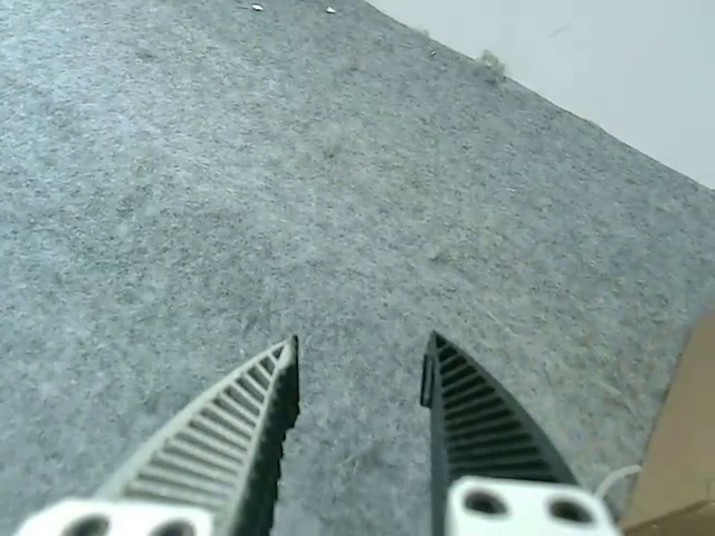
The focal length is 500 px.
Can you estimate how far point (35, 163) is from point (337, 453), in inches?
Around 7.7 inches
Looking at this photo, is point (572, 281) or point (693, 168) farther from where the picture was taken?
Point (693, 168)
What's the range from the camera to point (35, 163), in inches?
Around 9.5 inches
